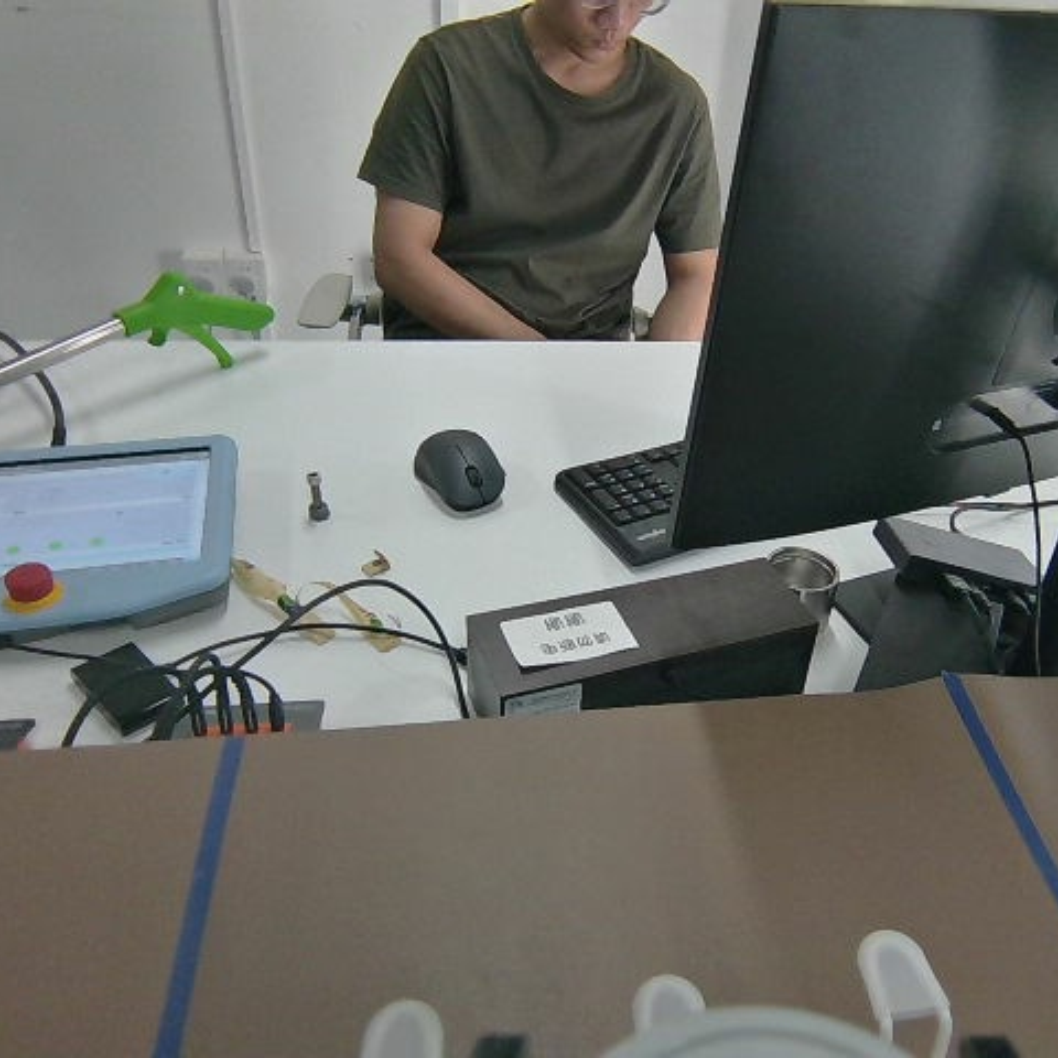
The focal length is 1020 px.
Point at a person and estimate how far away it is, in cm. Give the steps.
Pixel: (554, 164)
Endpoints: (360, 170), (717, 170)
Span in the image = 717 - 360 = 357 px
Real span ~ 51.2 cm
Depth = focal length * real span / span in the image = 1020 * 51.2 / 357 = 146.3 cm
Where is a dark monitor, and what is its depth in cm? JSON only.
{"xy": [981, 267], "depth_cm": 58.8}
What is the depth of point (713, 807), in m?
0.52
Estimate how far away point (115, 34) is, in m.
1.96
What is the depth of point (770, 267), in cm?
52.9
